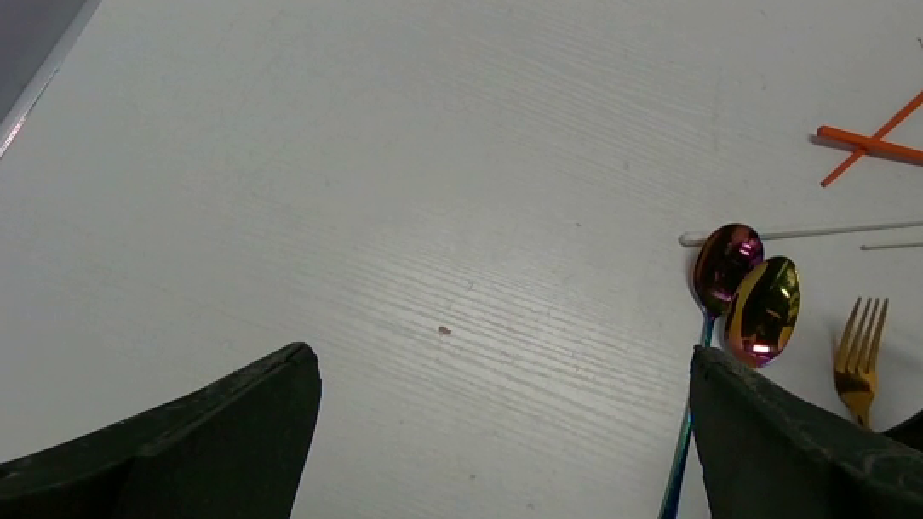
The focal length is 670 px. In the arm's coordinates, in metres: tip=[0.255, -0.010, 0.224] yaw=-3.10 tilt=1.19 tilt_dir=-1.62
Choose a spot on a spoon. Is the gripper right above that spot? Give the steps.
Spoon: at (760, 325)
Spot straight below the gripper: (429, 435)
Gap right in the picture ≈ 0.183 m
Gap up in the picture ≈ 0.061 m
Picture right, in the arm's axes = (cos(yaw), sin(yaw)) = (cos(-3.10), sin(-3.10)) = (-0.999, -0.042)
Picture up, in the arm's axes = (-sin(yaw), cos(yaw)) = (0.042, -0.999)
Move = gap right * picture right + gap up * picture up = 0.183 * (-0.999, -0.042) + 0.061 * (0.042, -0.999) = (-0.180, -0.069) m
New position = tip + move = (0.255, -0.010) + (-0.180, -0.069) = (0.075, -0.079) m
Distance to move = sqrt((-0.180)^2 + (-0.069)^2) = 0.193 m
Lined up (within 0.02 m)? 0.193 >= 0.02, so no
